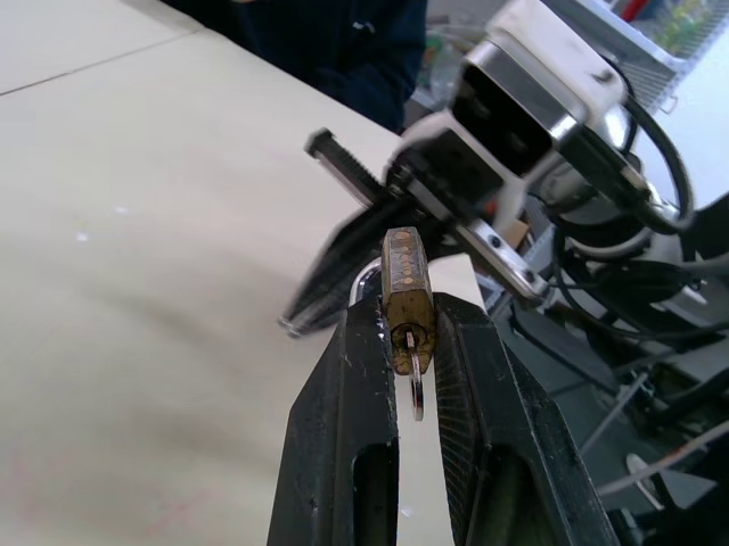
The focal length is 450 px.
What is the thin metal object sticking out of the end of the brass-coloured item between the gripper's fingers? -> It is a key.
Which object, the spot at pixel (657, 321) or the padlock at (406, 289), has more distance to the camera? -> the spot at pixel (657, 321)
In three-dimensional space, how far apart are the spot at pixel (172, 490) and the padlock at (406, 289)? Roughly is fine. -> 127 millimeters
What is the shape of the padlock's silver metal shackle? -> Curved, like a U
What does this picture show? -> A black gripper holds a small padlock with a key in it above a pale tabletop, with another robot arm and its gripper behind it.
